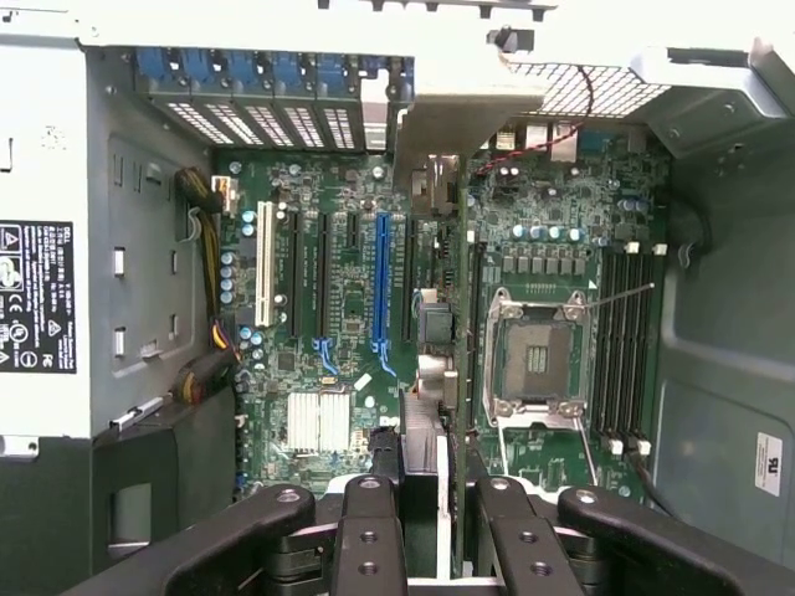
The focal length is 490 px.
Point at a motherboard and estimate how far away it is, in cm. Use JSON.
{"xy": [343, 288], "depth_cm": 35.0}
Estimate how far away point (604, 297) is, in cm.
35.4
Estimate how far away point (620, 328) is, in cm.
35.6
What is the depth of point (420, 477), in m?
0.122
